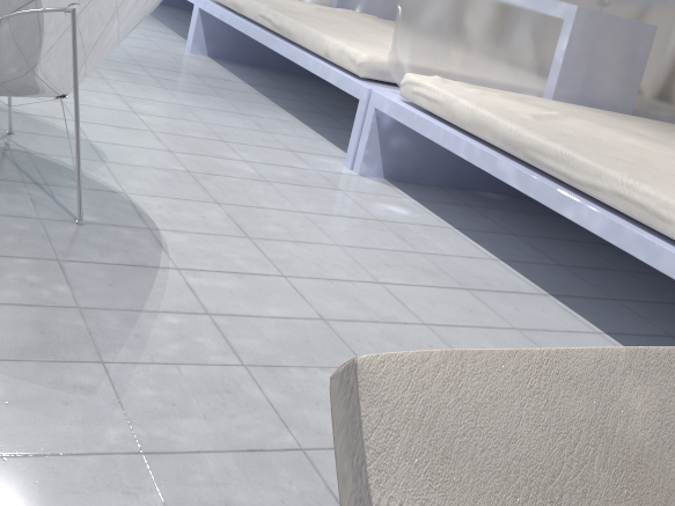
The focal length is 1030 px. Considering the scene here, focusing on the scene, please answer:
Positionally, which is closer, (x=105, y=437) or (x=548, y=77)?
(x=105, y=437)

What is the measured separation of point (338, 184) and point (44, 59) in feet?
3.84

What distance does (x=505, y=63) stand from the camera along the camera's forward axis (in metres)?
3.75

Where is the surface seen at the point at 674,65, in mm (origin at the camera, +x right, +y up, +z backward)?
(1367, 761, -4035)

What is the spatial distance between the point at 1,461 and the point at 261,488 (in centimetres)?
35

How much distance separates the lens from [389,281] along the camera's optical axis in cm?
253

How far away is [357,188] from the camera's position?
11.2 feet

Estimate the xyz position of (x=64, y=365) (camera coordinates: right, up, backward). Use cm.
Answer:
(-44, -18, -173)

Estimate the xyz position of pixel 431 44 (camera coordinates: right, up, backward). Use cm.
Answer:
(33, 73, -356)

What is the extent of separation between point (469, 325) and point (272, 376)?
2.12ft

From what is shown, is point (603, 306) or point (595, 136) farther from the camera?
point (595, 136)

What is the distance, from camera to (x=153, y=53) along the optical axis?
515cm

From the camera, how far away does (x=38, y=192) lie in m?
2.58

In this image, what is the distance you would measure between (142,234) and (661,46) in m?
2.49

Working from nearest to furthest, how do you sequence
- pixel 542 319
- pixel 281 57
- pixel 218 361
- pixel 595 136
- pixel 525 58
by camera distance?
pixel 218 361
pixel 542 319
pixel 595 136
pixel 525 58
pixel 281 57

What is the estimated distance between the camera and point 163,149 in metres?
3.29

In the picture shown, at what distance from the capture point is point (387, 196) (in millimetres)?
3389

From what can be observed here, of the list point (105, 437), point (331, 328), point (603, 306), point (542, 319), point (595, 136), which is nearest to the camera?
point (105, 437)

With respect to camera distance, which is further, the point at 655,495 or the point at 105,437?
the point at 105,437

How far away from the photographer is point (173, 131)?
358 centimetres

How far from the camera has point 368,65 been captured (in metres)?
3.66

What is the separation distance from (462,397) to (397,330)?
1.40m

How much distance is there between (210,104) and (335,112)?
0.74 m
